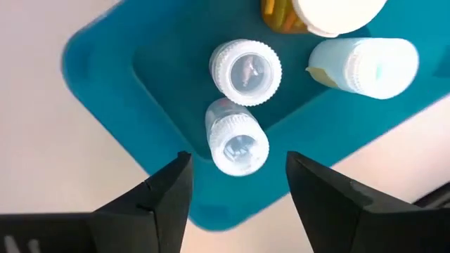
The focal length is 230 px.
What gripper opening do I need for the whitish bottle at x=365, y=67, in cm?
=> Best guess: 3.0 cm.
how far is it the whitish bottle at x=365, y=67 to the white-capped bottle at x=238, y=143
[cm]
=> It comes to 7.7 cm.
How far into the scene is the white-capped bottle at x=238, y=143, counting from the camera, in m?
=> It's roughly 0.123 m from the lens.
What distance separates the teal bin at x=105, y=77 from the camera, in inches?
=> That's 5.0 in.
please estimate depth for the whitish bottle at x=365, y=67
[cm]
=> The whitish bottle at x=365, y=67 sits about 11.9 cm away.
